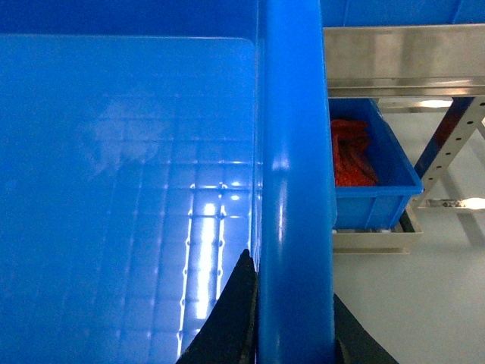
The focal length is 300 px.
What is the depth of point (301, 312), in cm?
6.5
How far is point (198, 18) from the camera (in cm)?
26.6
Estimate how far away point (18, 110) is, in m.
0.262
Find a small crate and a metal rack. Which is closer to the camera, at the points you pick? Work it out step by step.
Small crate: at (364, 208), depth ≈ 84.4 cm
Metal rack: at (436, 61), depth ≈ 43.5 cm
Depths: 43.5 < 84.4
Answer: metal rack
